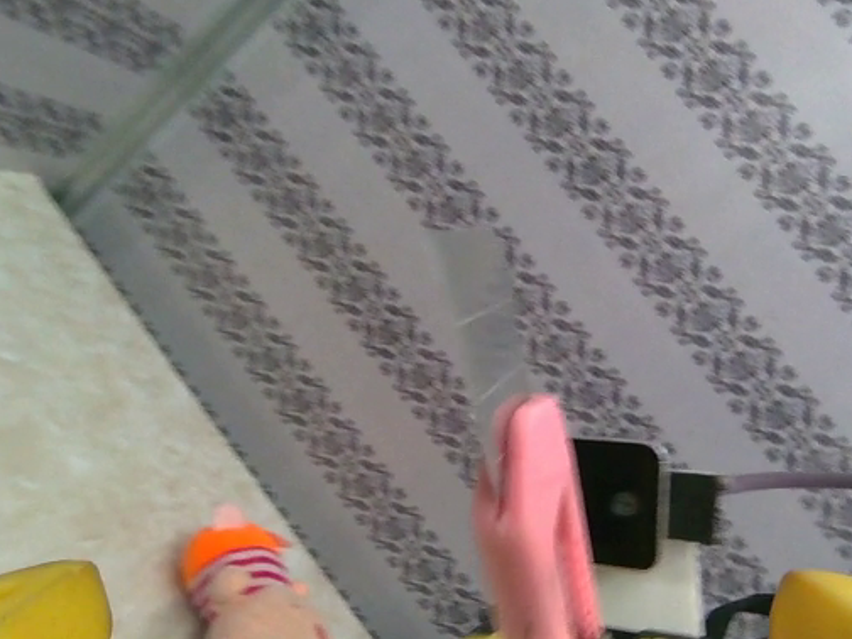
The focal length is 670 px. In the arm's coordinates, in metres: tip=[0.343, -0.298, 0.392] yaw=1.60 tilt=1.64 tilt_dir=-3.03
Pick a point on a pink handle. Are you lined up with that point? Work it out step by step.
Pink handle: at (533, 536)
Going straight down, the gripper lands at: (439, 599)
Gap right in the image ≈ -0.002 m
Gap up in the image ≈ -0.004 m
Image right, in the arm's axes = (cos(yaw), sin(yaw)) = (cos(1.60), sin(1.60)) = (-0.029, 1.000)
Image up, in the arm's axes = (-sin(yaw), cos(yaw)) = (-1.000, -0.029)
Move = gap right × image right + gap up × image up = -0.002 × (-0.029, 1.000) + (-0.004) × (-1.000, -0.029) = (0.004, -0.002) m
Goal = tip + move = (0.343, -0.298) + (0.004, -0.002) = (0.347, -0.300) m
Length of the move = √(0.004² + (-0.002)²) = 0.004 m
Lined up (within 0.02 m)? 0.004 < 0.02, so yes
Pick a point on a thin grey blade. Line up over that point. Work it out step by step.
Thin grey blade: at (496, 386)
Going straight down, the gripper lands at: (439, 599)
Gap right in the image ≈ -0.020 m (as if seen from straight overhead; perspective puts the point's pixel right of the landing spot)
Gap up in the image ≈ 0.000 m
Image right, in the arm's axes = (cos(yaw), sin(yaw)) = (cos(1.60), sin(1.60)) = (-0.029, 1.000)
Image up, in the arm's axes = (-sin(yaw), cos(yaw)) = (-1.000, -0.029)
Move = gap right × image right + gap up × image up = -0.020 × (-0.029, 1.000) + 0.000 × (-1.000, -0.029) = (0.001, -0.020) m
Goal = tip + move = (0.343, -0.298) + (0.001, -0.020) = (0.344, -0.318) m
Length of the move = √(0.001² + (-0.020)²) = 0.02002 m
Lined up before the move (within 0.02 m)? 0.02002 ≥ 0.02, so no
